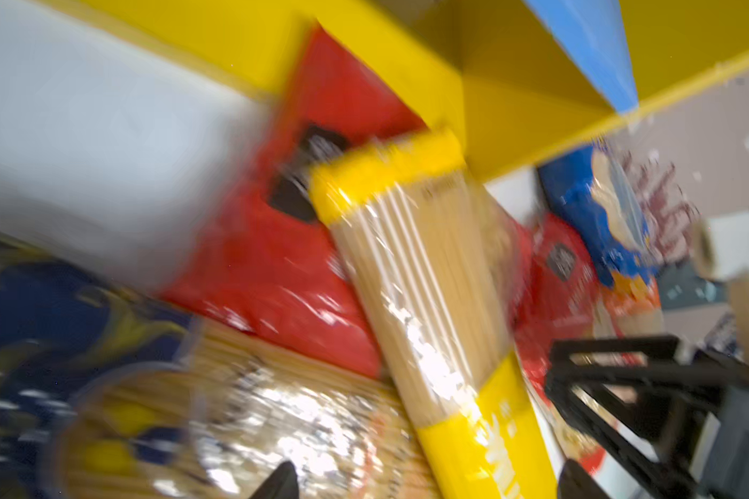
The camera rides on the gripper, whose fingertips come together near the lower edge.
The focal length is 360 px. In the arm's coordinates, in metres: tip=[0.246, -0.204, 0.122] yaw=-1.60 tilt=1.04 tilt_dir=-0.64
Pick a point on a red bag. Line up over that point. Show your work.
Red bag: pixel (262, 277)
Where the gripper would land: (291, 451)
Offset right in the image: about -0.021 m
Offset up in the image: about 0.063 m
Image right, in the arm's axes = (cos(yaw), sin(yaw)) = (cos(-1.60), sin(-1.60)) = (-0.029, -1.000)
Image up, in the arm's axes = (-sin(yaw), cos(yaw)) = (1.000, -0.029)
Move = offset right * image right + offset up * image up = -0.021 * (-0.029, -1.000) + 0.063 * (1.000, -0.029) = (0.064, 0.019) m
Goal = tip + move = (0.246, -0.204) + (0.064, 0.019) = (0.310, -0.185) m
Length of the move = sqrt(0.064^2 + 0.019^2) = 0.067 m
Lined up already (within 0.02 m)? 0.067 >= 0.02, so no
